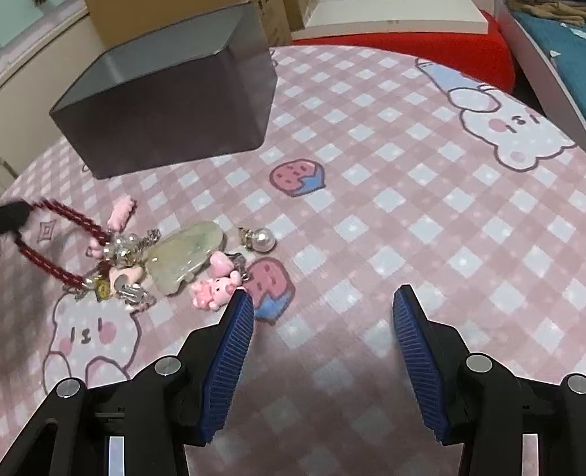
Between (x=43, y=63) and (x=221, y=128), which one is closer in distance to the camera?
(x=221, y=128)

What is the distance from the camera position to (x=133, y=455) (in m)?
0.05

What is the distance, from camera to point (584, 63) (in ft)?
1.99

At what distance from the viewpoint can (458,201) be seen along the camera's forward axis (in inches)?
6.02

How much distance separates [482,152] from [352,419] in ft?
0.49

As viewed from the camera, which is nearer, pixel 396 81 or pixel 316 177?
pixel 316 177

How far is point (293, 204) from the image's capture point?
177 mm

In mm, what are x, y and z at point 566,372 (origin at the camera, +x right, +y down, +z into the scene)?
(102, 54, 96)

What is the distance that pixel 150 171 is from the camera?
22.7cm

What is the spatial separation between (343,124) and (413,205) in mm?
76

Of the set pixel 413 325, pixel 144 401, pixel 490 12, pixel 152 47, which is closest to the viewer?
pixel 144 401

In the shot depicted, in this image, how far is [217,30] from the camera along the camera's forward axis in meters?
0.19

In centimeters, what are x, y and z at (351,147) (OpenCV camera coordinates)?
(3.3, -5.1, 19.1)

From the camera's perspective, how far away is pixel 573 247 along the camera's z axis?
0.12 m

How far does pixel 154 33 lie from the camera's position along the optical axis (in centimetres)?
22.7

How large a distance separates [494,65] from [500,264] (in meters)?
1.17

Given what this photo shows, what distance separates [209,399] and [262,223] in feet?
0.36

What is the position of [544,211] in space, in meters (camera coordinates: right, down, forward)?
(0.120, -0.011, 0.136)

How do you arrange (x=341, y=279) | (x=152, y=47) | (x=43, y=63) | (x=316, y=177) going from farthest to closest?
(x=43, y=63), (x=152, y=47), (x=316, y=177), (x=341, y=279)

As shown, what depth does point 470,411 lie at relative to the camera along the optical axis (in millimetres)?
64

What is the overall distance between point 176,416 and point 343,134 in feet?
0.57

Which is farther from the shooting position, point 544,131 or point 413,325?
point 544,131

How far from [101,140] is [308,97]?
14.9cm
